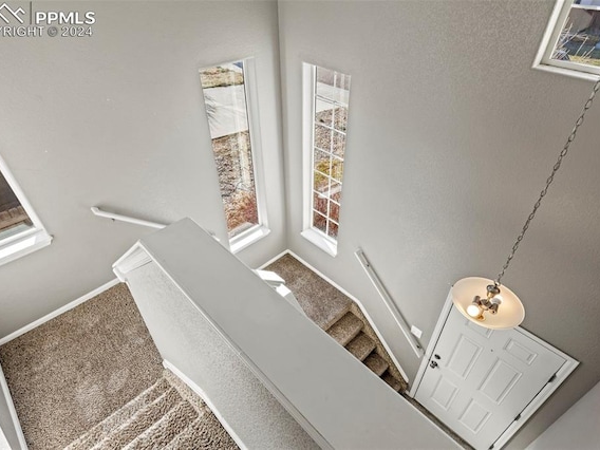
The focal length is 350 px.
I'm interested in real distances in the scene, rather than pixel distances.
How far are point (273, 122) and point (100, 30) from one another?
1941mm

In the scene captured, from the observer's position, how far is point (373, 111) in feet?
10.6

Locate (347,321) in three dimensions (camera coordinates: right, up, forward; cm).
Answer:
(63, -129, 472)

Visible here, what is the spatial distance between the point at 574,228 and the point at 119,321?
384 centimetres

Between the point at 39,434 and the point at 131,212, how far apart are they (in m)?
1.88

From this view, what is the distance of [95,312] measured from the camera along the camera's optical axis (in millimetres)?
3535

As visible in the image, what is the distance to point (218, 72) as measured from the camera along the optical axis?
3.60m

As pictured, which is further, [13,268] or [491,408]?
[491,408]

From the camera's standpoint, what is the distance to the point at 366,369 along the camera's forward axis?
114 cm

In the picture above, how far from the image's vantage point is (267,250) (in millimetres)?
5154

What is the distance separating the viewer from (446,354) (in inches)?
147

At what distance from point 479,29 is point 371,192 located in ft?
5.58

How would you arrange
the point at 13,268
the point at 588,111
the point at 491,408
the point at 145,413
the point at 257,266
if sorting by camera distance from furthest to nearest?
the point at 257,266 > the point at 491,408 > the point at 13,268 > the point at 145,413 > the point at 588,111

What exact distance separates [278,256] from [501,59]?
384cm

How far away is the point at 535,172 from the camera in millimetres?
2372

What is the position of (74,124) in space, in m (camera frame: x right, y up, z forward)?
(-1.76, 0.79, 2.78)

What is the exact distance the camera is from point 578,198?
2253 millimetres

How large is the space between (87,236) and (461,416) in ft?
14.3

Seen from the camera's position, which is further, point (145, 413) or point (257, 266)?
point (257, 266)

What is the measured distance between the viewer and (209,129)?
12.2 feet

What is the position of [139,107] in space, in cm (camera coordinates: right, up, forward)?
(-138, 101, 306)

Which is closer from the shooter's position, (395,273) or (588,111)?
(588,111)

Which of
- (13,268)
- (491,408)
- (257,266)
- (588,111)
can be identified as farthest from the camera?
(257,266)
